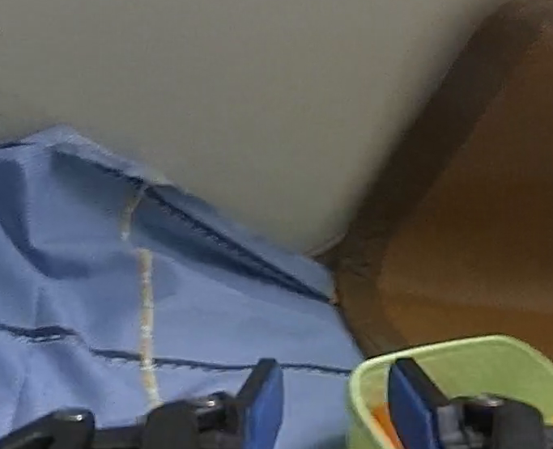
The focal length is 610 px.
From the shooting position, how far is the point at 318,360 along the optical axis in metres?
0.35

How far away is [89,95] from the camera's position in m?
0.34

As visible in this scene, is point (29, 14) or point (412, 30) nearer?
point (29, 14)

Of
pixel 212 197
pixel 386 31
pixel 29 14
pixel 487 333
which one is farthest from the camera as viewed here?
pixel 487 333

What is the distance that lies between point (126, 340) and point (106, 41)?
165mm

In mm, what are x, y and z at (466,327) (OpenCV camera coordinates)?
(145, 79, 442)

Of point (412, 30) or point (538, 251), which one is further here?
point (538, 251)

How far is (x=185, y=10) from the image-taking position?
32.5 cm

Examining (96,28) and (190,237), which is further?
(190,237)

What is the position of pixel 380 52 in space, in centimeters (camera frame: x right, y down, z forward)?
(6.4, -10.9, 36.6)

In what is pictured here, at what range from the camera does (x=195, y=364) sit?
1.003 ft

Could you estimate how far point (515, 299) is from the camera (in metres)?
0.49

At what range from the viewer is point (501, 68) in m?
0.36

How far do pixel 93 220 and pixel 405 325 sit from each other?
0.744ft

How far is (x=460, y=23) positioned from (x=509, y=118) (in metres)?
0.07

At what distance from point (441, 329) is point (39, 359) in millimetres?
289

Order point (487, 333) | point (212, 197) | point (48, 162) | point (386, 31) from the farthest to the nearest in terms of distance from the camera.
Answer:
1. point (487, 333)
2. point (212, 197)
3. point (386, 31)
4. point (48, 162)

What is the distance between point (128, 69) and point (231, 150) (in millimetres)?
86

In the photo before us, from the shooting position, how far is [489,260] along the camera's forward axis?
1.541 ft

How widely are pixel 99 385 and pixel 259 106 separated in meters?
0.20

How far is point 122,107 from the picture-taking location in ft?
1.15

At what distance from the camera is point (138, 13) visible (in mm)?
319

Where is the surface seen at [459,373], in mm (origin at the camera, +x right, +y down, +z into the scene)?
(106, 87, 333)
